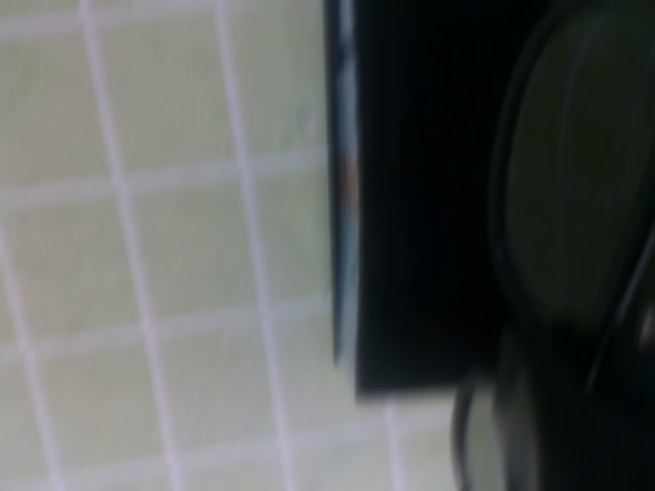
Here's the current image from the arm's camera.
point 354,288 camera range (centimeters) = 18.7
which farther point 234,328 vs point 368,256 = point 234,328
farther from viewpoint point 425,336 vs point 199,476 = point 199,476
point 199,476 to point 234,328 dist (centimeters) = 5.6
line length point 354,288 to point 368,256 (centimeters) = 1.3
